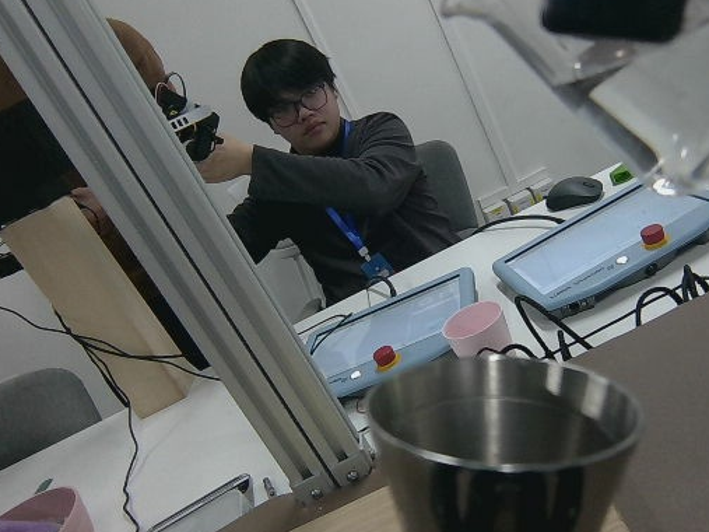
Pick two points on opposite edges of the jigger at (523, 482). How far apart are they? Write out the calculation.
True size ≈ 5.1 cm
Edges: (388, 482), (617, 482)
Size in pixels = 617 − 388 = 229 px
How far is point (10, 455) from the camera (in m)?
1.283
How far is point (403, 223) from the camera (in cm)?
146.5
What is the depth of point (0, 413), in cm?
126.3
